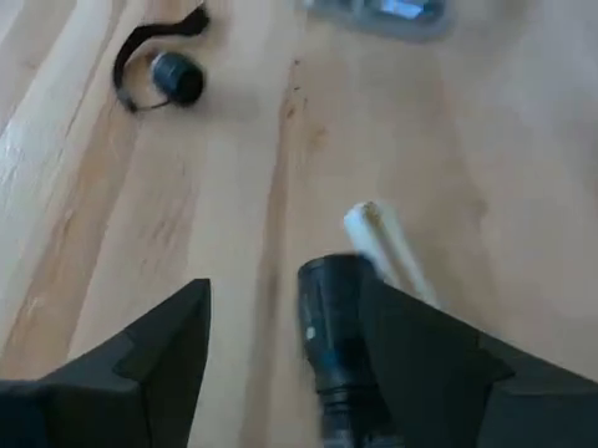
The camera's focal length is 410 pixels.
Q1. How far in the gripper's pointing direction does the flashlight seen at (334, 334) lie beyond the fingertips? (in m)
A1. 0.027 m

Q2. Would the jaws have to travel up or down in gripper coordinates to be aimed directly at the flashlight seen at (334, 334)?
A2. down

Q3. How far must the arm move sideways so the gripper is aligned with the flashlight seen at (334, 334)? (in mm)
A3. 21 mm to the right

